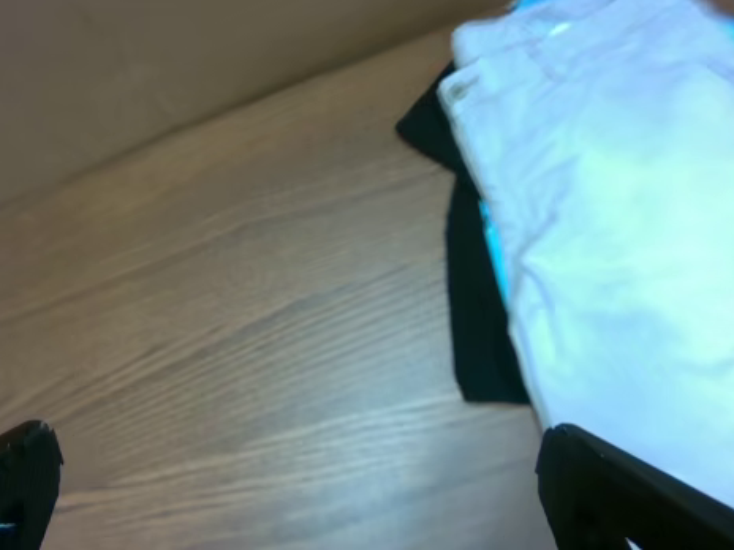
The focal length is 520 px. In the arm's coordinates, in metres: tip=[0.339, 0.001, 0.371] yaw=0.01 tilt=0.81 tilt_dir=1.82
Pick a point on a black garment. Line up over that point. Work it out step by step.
Black garment: pixel (486, 369)
Going straight down, the gripper lands at: (404, 452)
Error right in the image ≈ 0.074 m
Error up in the image ≈ 0.067 m
Image right, in the arm's axes = (cos(yaw), sin(yaw)) = (cos(0.01), sin(0.01)) = (1.000, 0.010)
Image up, in the arm's axes = (-sin(yaw), cos(yaw)) = (-0.010, 1.000)
Move = error right * image right + error up * image up = 0.074 * (1.000, 0.010) + 0.067 * (-0.010, 1.000) = (0.073, 0.068) m
Target = tip + move = (0.339, 0.001) + (0.073, 0.068) = (0.412, 0.069) m
Length of the move = sqrt(0.073^2 + 0.068^2) = 0.100 m
Already lined up (within 0.02 m)? 0.100 >= 0.02, so no
